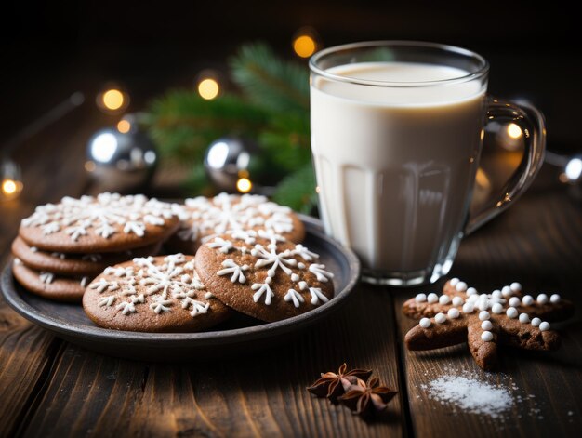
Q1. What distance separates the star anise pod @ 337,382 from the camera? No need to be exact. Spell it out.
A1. Four hundred fifty-five millimetres.

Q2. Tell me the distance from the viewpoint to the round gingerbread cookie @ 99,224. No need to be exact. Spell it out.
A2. Five hundred twelve millimetres.

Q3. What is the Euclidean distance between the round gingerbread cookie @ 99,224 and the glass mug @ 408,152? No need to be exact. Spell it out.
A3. One hundred forty-five millimetres.

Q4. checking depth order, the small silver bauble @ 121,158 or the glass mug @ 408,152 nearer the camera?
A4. The glass mug.

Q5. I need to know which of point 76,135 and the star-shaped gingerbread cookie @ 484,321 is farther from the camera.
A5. Point 76,135.

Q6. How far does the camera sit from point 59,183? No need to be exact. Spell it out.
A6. Seven hundred one millimetres.

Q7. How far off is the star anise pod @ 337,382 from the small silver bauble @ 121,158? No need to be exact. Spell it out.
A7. Two hundred seventy-five millimetres.

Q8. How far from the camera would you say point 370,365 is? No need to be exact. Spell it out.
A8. Four hundred seventy-nine millimetres.

